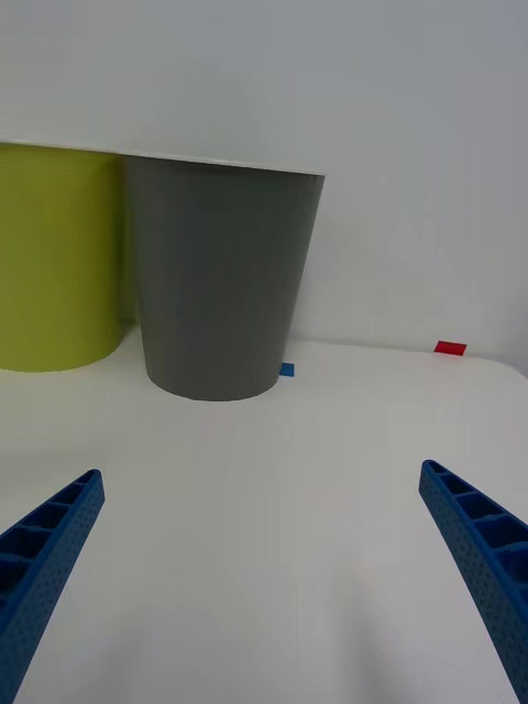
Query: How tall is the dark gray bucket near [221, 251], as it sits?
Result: It stands 8.7 inches high.
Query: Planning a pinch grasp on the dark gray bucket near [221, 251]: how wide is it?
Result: I'd put it at 6.3 inches.
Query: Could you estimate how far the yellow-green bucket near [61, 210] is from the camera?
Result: Roughly 15.9 inches.
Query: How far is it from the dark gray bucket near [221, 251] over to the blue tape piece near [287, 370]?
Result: It comes to 8.2 inches.
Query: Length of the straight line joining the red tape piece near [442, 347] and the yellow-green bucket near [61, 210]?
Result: Estimated: 21.2 inches.
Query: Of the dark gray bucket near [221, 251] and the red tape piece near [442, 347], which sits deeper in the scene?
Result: I think the red tape piece.
